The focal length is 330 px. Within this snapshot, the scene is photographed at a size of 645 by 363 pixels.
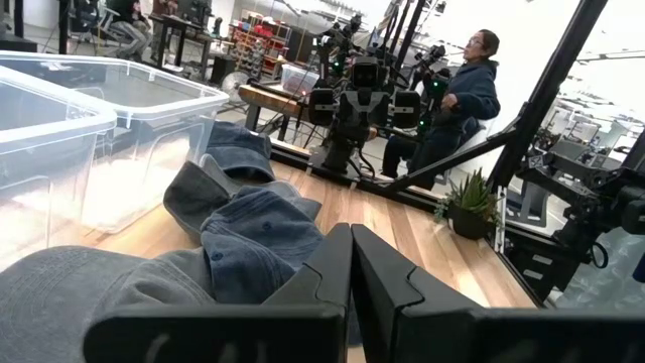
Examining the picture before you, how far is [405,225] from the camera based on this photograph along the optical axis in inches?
28.46

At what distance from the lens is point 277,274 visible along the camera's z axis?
0.907 feet

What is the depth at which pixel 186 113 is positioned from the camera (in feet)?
1.379

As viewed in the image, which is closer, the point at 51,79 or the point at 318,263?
the point at 318,263

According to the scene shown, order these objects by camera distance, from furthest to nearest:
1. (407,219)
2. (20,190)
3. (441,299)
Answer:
1. (407,219)
2. (20,190)
3. (441,299)

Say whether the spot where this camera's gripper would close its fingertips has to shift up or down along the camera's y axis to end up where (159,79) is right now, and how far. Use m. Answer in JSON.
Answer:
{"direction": "up", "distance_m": 0.196}

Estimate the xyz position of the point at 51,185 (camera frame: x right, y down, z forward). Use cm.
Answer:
(-21.3, 0.1, 25.2)

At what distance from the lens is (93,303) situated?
231 mm

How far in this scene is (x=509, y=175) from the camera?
2.535 ft

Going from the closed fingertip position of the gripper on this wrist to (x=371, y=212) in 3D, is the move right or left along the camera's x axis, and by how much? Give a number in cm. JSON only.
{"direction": "right", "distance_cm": 9.5}

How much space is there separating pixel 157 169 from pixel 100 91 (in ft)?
0.663

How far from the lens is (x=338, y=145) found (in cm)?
77.5

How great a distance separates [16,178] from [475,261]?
0.697 metres

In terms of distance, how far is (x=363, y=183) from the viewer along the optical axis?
0.868 meters

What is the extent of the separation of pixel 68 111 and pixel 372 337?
35.2cm

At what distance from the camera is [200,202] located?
430mm

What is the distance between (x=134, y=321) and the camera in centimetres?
3.4

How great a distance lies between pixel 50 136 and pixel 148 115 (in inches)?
4.32

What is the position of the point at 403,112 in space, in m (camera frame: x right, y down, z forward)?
(0.139, -0.126, 0.573)

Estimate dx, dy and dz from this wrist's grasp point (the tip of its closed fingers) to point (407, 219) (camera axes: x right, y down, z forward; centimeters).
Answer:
(18.4, 6.3, 65.6)

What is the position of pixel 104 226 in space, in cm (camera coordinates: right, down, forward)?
(-24.3, 4.6, 35.6)

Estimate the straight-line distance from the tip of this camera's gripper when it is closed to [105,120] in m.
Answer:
0.267

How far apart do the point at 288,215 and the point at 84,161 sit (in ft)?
0.660

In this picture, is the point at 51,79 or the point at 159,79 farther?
the point at 159,79

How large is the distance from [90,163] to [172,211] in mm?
120

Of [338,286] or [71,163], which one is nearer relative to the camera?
[338,286]

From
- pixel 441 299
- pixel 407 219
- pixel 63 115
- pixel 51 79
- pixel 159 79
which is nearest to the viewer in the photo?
pixel 441 299
